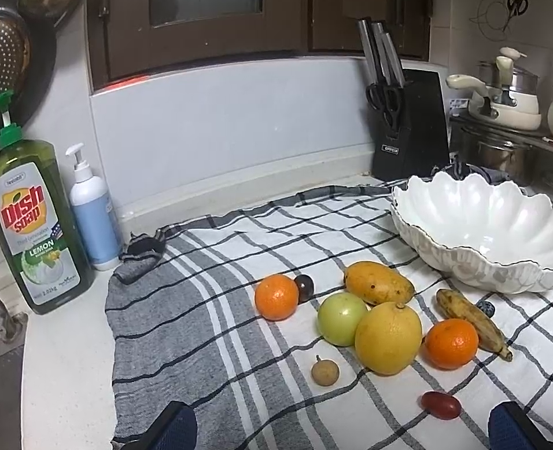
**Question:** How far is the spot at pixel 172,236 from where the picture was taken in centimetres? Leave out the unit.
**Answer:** 55.5

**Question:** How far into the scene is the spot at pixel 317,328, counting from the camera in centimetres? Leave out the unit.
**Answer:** 34.0

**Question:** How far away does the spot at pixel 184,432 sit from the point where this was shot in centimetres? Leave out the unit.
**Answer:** 9.2

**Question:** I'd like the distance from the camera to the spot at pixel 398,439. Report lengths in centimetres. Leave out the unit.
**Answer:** 21.6

